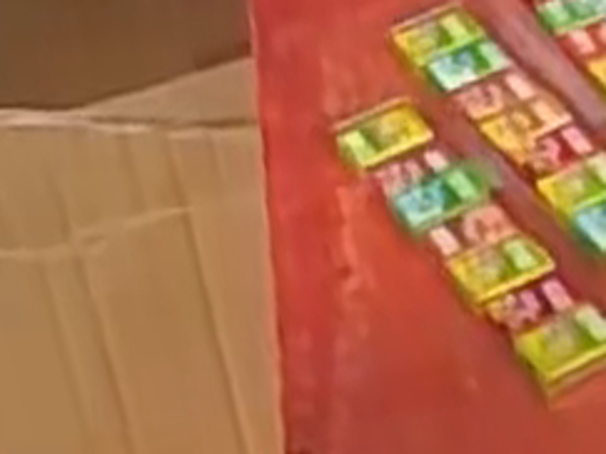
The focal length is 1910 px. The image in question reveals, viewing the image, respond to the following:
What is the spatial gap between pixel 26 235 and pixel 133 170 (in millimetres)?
59

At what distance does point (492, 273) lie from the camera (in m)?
0.529

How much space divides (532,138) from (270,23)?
10.2 cm

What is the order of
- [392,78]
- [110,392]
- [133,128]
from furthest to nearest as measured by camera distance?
[110,392] > [133,128] > [392,78]

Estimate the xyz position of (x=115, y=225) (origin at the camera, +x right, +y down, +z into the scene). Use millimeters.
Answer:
(-74, -1, 765)

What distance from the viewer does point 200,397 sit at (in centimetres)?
82.9

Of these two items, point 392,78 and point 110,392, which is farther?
point 110,392

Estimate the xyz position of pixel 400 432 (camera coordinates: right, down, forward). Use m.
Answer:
(0.026, 0.055, 0.507)

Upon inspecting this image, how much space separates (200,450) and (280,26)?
11.08 inches

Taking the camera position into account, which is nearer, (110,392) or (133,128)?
(133,128)

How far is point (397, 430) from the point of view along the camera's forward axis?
508 millimetres

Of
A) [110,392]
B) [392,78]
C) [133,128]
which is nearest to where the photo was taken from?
[392,78]

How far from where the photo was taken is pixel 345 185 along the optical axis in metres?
0.570

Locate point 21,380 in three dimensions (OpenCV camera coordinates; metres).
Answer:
(-0.118, 0.065, 0.819)

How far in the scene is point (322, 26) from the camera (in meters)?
0.631

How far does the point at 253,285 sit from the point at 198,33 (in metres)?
0.398

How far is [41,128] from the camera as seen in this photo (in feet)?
2.377

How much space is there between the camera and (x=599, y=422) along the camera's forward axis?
0.494m

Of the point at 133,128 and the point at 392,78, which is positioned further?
the point at 133,128

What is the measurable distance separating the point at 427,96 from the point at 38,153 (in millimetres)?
206

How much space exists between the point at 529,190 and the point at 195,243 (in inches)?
9.86

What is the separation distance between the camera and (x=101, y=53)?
3.829 ft

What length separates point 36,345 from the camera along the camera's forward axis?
2.652ft
